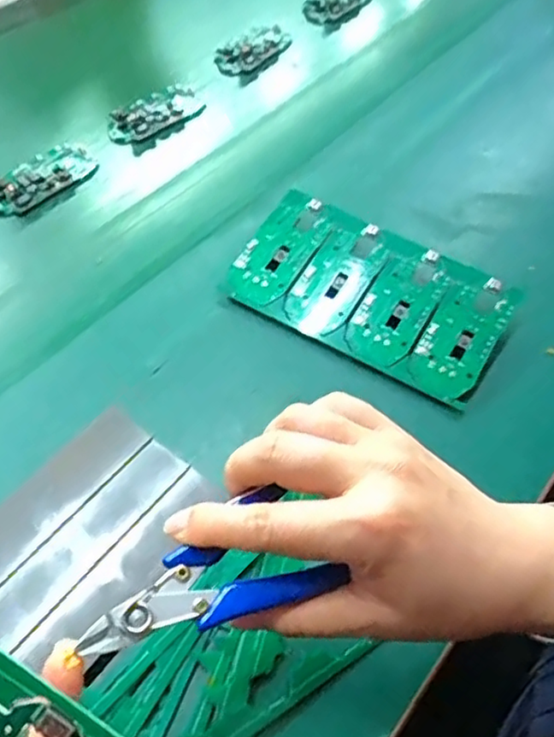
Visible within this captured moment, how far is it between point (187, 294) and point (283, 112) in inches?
10.54

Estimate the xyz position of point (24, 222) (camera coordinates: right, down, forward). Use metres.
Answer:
(-0.197, -0.112, 0.521)

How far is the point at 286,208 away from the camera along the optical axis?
1.663 feet

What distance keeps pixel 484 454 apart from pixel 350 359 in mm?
559

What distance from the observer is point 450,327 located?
45.8 centimetres

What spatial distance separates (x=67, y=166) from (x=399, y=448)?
419 mm

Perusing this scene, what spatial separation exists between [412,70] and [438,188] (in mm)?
144

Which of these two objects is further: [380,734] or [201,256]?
[201,256]

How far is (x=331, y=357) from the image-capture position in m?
0.449

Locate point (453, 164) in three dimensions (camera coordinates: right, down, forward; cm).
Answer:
(16.5, -18.9, 63.3)

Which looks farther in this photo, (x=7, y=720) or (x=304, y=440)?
(x=304, y=440)

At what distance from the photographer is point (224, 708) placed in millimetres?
305

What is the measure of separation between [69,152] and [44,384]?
0.810 feet

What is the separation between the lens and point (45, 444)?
39.2 centimetres

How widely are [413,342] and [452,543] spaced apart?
23.9cm

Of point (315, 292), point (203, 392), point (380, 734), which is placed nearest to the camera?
point (380, 734)

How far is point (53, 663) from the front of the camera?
0.725 feet

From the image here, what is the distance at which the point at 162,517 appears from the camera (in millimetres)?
358

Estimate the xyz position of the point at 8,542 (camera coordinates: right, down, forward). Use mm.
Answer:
(-148, 96, 350)

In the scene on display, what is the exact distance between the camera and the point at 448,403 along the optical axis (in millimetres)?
433

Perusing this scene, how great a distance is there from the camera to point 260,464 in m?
0.243

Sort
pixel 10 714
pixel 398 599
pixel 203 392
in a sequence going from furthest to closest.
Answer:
pixel 203 392 → pixel 398 599 → pixel 10 714

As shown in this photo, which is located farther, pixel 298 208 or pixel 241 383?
pixel 298 208
